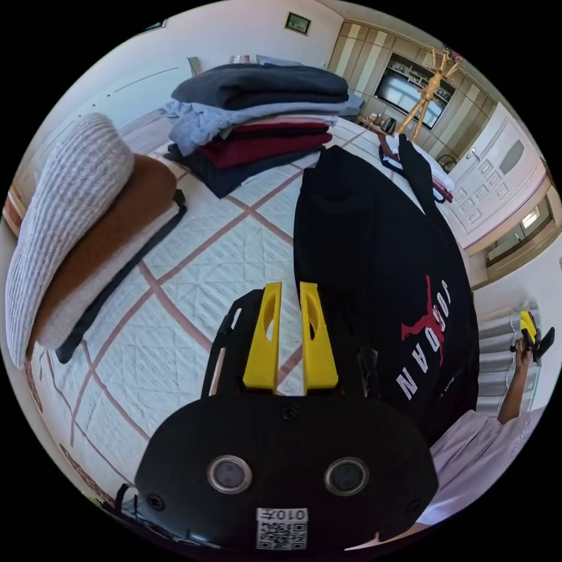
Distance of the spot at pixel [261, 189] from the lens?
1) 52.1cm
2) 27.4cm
2)
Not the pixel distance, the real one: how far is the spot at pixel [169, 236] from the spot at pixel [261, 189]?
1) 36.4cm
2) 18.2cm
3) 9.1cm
2)
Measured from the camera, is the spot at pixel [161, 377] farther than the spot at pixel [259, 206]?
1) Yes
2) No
2)
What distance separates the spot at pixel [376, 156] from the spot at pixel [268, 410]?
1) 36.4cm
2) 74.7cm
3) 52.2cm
2)
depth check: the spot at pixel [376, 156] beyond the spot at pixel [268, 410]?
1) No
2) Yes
2)
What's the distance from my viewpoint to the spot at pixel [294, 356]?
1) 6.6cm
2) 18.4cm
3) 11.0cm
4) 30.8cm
2)
